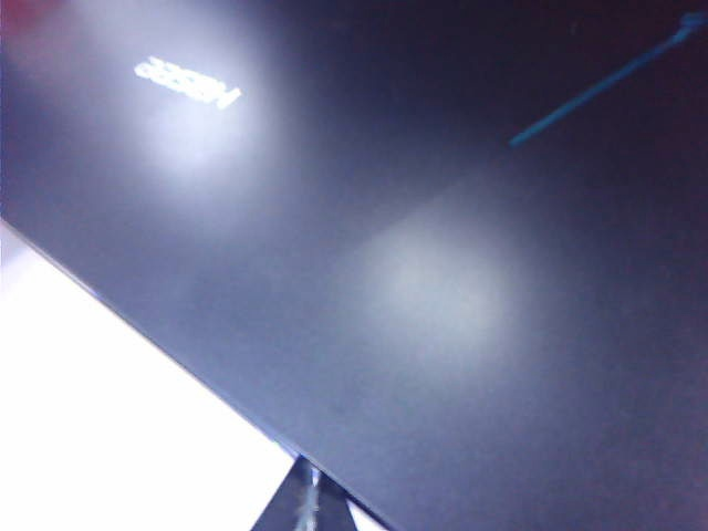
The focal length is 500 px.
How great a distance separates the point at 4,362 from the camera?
0.616 feet

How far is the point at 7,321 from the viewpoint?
0.20m
